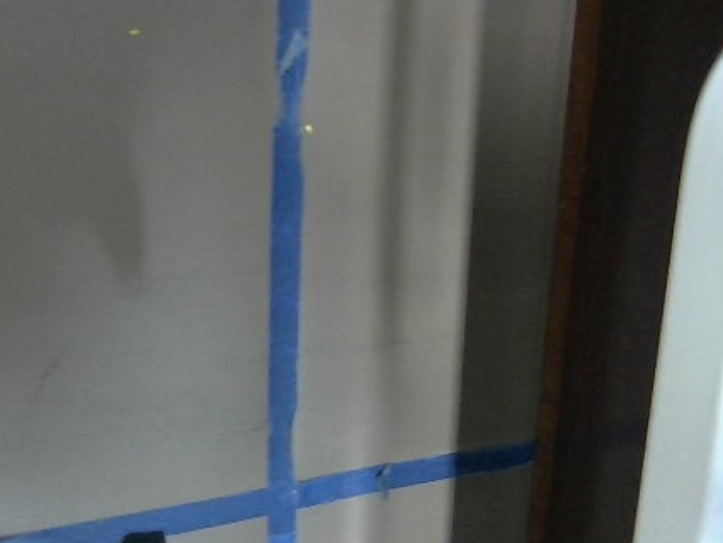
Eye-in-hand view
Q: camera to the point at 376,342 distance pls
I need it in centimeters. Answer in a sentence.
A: The z-distance from the camera to the point at 376,342 is 26.2 cm.
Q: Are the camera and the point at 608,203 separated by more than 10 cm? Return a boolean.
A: true
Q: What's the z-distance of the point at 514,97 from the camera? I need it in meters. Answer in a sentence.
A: The camera is separated from the point at 514,97 by 0.262 m.
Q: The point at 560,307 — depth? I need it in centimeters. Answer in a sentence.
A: The z-distance from the camera to the point at 560,307 is 28.3 cm.
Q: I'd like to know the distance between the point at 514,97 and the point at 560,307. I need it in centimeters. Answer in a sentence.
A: A string stretched from the point at 514,97 to the point at 560,307 would measure 7.6 cm.
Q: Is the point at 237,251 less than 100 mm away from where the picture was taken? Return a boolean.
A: false
